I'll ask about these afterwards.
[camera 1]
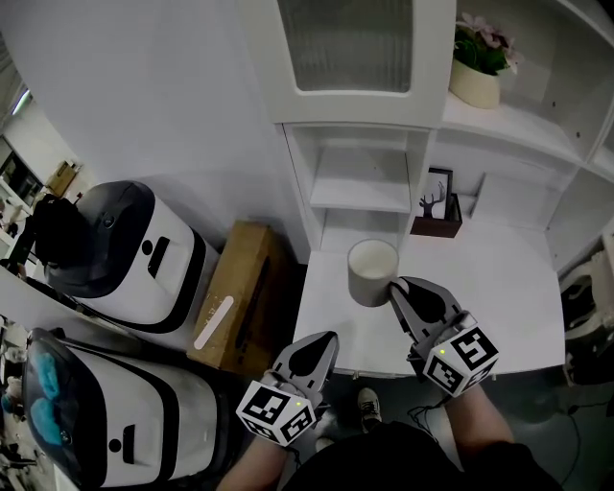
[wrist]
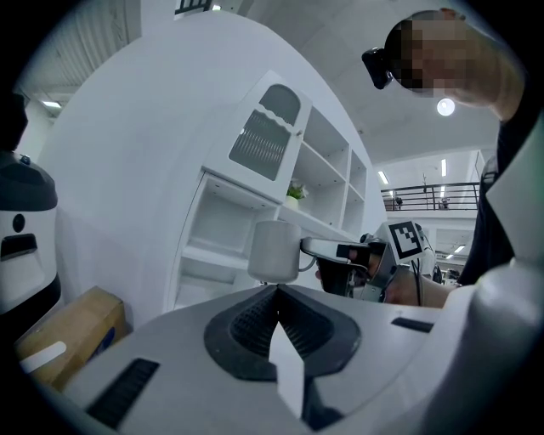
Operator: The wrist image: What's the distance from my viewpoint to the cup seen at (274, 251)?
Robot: 19.6 cm.
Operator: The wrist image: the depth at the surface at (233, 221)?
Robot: 61.5 cm.
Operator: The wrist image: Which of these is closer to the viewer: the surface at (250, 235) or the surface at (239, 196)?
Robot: The surface at (239, 196).
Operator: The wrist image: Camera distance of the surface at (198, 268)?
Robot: 53.3 cm.
